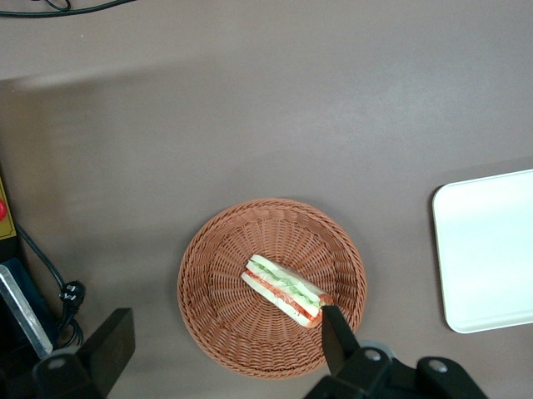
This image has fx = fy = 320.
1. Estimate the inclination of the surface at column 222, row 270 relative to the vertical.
89 degrees
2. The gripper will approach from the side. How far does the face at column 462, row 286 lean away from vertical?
89 degrees
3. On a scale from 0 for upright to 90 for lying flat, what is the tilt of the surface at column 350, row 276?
32 degrees
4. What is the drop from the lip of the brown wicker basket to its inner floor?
42 millimeters
